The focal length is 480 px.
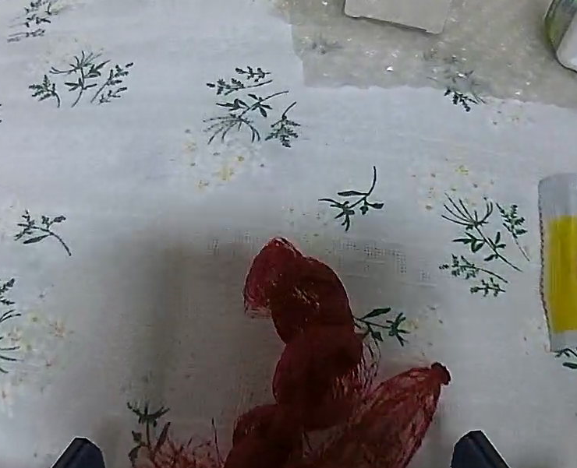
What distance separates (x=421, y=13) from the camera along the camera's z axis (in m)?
0.20

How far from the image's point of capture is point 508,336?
146mm

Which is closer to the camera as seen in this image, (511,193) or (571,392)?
(571,392)

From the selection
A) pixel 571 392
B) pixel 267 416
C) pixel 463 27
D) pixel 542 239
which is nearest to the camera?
pixel 267 416

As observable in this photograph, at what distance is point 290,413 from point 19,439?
0.08m

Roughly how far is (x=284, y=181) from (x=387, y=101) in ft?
0.20

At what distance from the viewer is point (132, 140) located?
0.565 ft

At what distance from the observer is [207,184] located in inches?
6.46

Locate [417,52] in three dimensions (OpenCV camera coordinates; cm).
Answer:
(6.0, -8.8, 21.1)

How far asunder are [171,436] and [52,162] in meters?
0.11

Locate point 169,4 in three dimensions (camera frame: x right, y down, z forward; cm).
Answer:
(-5.8, -11.9, 22.0)

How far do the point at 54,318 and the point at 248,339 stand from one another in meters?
0.06

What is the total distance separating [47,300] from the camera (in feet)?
0.45

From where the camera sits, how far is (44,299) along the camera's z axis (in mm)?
138

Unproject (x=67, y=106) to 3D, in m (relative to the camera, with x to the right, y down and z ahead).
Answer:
(-0.090, -0.056, 0.181)

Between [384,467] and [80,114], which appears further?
[80,114]

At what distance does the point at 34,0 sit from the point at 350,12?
0.569 feet

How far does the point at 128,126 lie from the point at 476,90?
151 millimetres

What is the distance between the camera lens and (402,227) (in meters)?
0.16

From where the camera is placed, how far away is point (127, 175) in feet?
0.54

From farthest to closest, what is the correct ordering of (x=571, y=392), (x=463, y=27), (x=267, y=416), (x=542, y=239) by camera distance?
(x=463, y=27) > (x=542, y=239) > (x=571, y=392) > (x=267, y=416)

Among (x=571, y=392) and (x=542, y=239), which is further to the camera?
(x=542, y=239)

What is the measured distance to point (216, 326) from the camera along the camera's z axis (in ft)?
0.46
